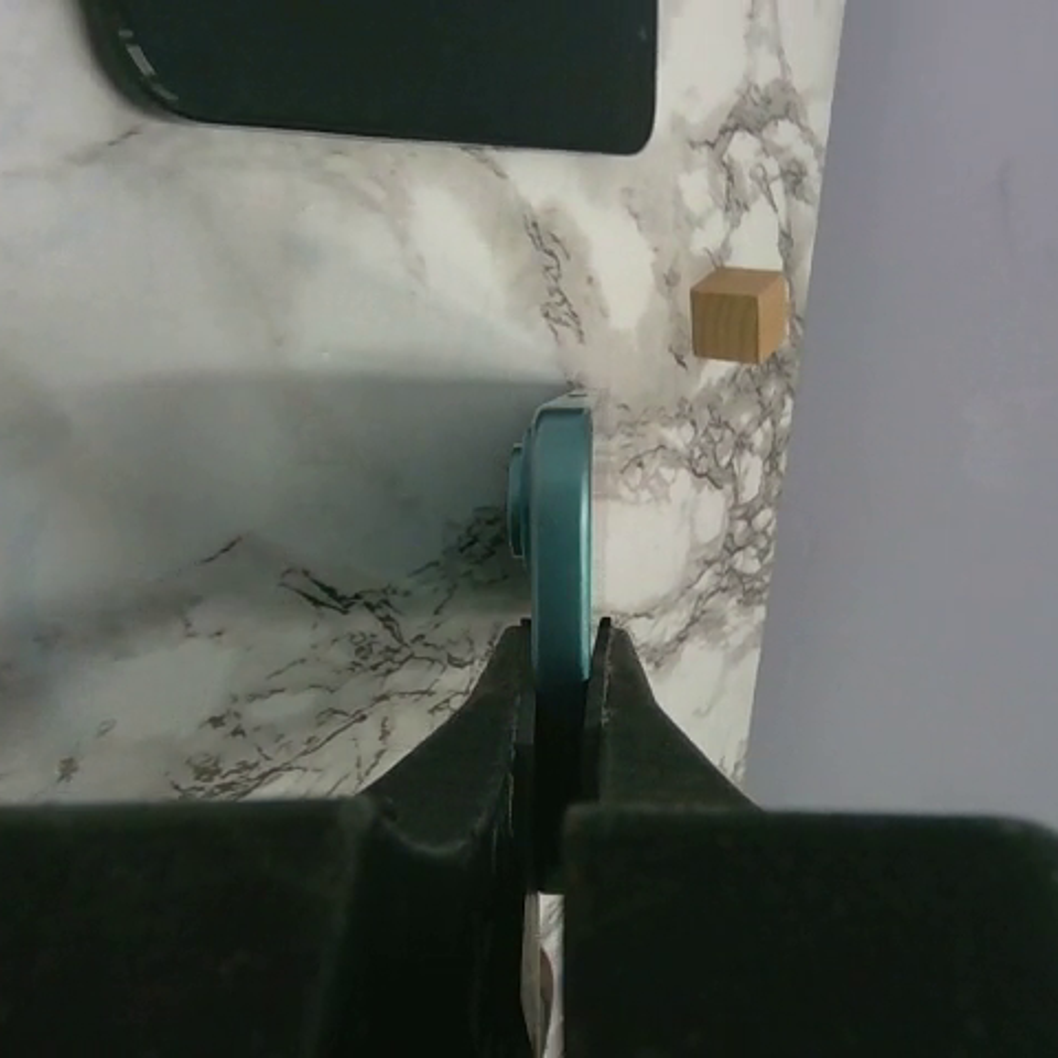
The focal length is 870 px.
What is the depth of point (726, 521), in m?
0.371
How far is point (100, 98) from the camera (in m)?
0.121
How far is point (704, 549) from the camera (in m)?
0.354
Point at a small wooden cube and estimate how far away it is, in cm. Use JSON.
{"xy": [737, 303], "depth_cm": 28.8}
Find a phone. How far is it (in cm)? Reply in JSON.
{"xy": [554, 76], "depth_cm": 19.5}
